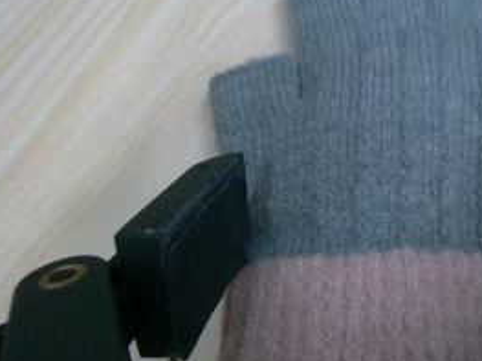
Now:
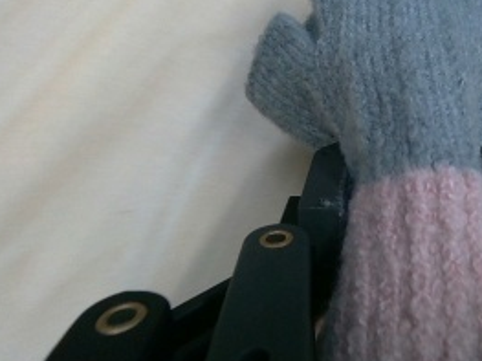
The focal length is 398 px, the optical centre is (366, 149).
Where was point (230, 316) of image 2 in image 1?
on the gripper
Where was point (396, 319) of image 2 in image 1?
out of view
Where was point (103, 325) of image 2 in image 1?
on the gripper
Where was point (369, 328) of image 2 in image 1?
out of view
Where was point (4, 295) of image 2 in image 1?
out of view
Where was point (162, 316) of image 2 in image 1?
on the gripper
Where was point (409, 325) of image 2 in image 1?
out of view
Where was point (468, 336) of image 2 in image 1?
out of view
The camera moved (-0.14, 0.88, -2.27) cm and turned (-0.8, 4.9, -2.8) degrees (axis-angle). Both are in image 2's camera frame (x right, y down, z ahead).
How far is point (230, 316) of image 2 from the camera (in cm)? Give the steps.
Same point in image 1: it moves with the camera, so can't triangulate
Estimated depth: about 5.5 cm
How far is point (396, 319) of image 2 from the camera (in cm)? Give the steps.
Same point in image 1: out of view, so can't triangulate
Estimated depth: about 6.6 cm
